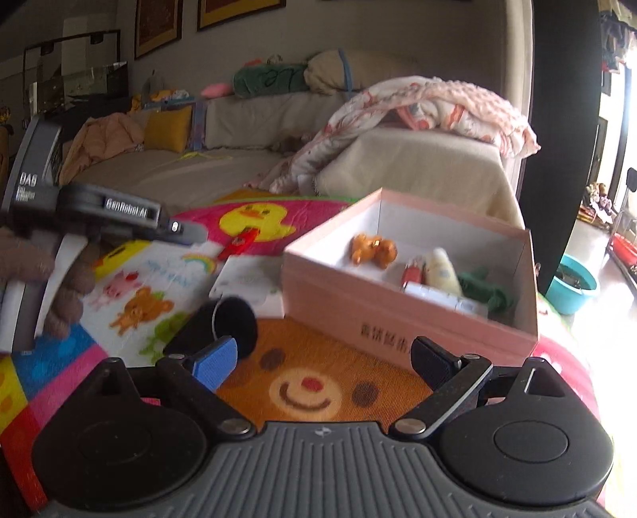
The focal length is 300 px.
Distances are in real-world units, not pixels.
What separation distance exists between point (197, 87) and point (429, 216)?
187.9 centimetres

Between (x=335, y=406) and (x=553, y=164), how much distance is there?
38.62 inches

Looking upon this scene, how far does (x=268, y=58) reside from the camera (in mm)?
1182

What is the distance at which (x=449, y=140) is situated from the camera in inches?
16.97

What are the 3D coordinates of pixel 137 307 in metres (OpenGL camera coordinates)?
(-0.191, -0.041, -0.263)

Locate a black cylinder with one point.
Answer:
[223,328]

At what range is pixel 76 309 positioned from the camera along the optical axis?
0.170 m

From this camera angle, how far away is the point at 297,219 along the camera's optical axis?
0.449 m

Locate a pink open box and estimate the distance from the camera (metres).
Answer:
[409,318], 0.192 metres

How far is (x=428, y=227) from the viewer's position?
353 millimetres

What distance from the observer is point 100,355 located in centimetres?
20.7

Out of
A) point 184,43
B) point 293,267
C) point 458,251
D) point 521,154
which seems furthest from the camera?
point 184,43

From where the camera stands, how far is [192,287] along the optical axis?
0.298 meters

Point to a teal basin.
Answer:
[573,283]

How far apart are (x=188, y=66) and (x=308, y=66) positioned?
1.113 m

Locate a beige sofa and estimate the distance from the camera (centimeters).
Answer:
(418, 167), 44.8 centimeters

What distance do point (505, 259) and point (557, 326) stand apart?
106 mm

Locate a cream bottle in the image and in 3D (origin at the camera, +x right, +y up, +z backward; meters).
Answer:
(443, 273), at (0.123, -0.005, -0.284)

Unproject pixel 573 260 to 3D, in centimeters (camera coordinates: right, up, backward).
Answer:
(129.7, 4.2, -112.0)

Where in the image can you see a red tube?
(414,273)

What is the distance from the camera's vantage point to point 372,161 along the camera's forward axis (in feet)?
1.573

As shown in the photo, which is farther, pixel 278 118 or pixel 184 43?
pixel 184 43

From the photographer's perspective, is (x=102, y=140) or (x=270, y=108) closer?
(x=270, y=108)
